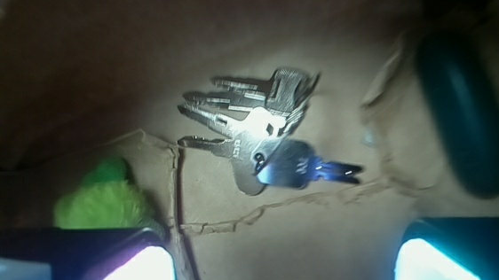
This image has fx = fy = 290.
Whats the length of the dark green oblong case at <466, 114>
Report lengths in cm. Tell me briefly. 7.4cm or so.
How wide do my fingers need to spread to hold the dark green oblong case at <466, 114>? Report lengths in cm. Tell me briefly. 2.5cm wide.
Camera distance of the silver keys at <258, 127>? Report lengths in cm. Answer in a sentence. I'd say 14.8cm.
